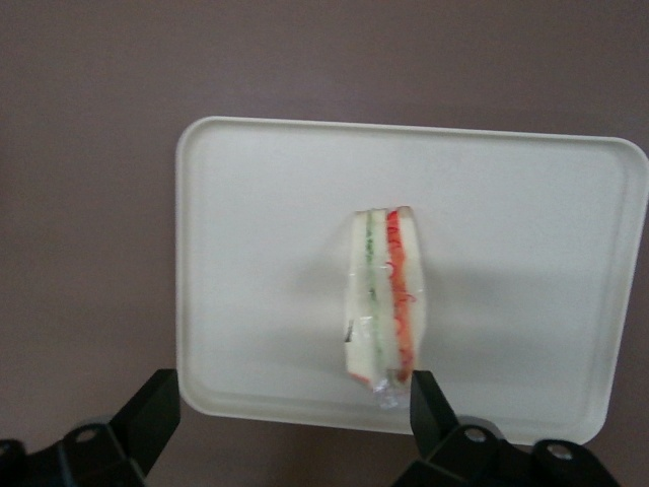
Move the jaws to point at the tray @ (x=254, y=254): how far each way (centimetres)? Left 5.0 cm, up 1.8 cm.
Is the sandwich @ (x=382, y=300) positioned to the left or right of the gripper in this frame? Right.
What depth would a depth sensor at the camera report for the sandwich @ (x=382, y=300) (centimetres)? 30.5 cm.
